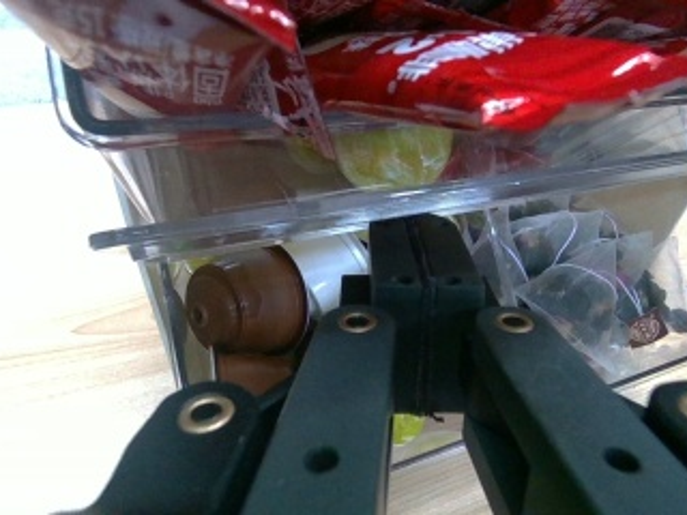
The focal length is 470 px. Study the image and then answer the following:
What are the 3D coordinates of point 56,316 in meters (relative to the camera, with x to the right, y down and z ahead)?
(-0.155, 0.032, 0.262)

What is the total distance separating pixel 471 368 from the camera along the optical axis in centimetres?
8.1

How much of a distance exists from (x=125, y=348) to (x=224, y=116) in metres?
0.227

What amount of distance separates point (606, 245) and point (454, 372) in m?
0.185

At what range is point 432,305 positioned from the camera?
0.087 metres

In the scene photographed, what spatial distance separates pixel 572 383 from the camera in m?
0.062

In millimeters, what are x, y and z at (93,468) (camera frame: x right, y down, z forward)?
(-114, 97, 220)

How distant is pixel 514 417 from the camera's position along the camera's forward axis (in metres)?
0.061

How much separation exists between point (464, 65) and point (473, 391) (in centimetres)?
5.5

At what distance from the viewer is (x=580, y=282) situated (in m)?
0.211

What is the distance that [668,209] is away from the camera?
240mm

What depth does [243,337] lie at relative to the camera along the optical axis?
0.179 meters

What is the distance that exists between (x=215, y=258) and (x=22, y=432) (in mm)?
135

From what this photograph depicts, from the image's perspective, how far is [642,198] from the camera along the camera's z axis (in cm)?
24.2

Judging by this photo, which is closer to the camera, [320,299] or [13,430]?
[320,299]

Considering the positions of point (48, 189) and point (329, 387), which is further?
point (48, 189)

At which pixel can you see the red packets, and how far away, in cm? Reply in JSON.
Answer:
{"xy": [524, 65], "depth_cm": 4.6}
